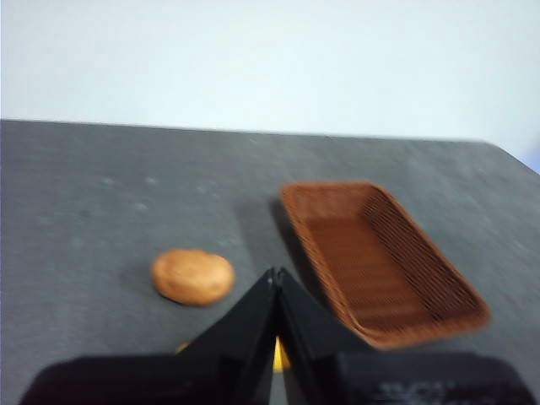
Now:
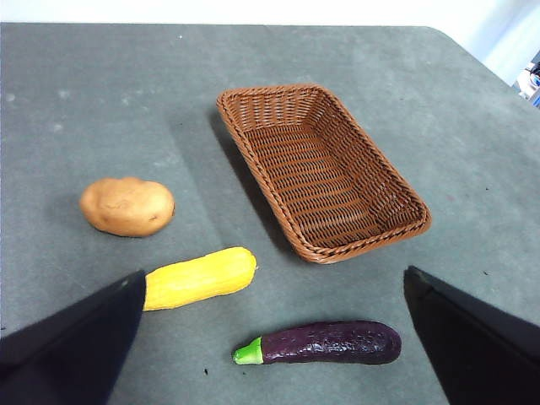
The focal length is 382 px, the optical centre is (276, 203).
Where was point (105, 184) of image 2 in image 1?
[177, 254]
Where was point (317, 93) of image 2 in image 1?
[372, 190]
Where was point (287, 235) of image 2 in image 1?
[337, 315]
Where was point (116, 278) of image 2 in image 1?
[172, 343]
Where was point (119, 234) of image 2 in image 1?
[180, 301]
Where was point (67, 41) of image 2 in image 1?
[159, 141]
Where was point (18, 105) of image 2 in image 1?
[111, 187]
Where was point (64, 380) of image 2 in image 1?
on the gripper
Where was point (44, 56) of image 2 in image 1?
[139, 151]
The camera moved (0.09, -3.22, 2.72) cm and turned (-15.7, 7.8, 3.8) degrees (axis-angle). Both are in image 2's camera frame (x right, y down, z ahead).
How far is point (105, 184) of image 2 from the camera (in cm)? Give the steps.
In image 1: (177, 254)
Lens distortion: small
Without the rotation = (177, 254) rotated by (15.7, -7.8, -3.8) degrees = (119, 157)
Parallax in y = 157 - 184 = -27 px
Pixels from centre = 157 - 203 = -46 px
Depth = (focal length × move down - pixels from centre × move ahead) / parallax = (382 × (-3.22) - (-46) × 2.72) / (-27) = (-1230.04 - (-125.12)) / (-27) = -1104.92 / (-27) = 40.9 cm
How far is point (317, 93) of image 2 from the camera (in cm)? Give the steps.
In image 1: (372, 190)
Lens distortion: small
Without the rotation = (372, 190) rotated by (15.7, -7.8, -3.8) degrees = (317, 78)
Parallax in y = 78 - 93 = -15 px
Pixels from centre = 78 - 203 = -125 px
Depth = (focal length × move down - pixels from centre × move ahead) / parallax = (382 × (-3.22) - (-125) × 2.72) / (-15) = (-1230.04 - (-340)) / (-15) = -890.04 / (-15) = 59.3 cm
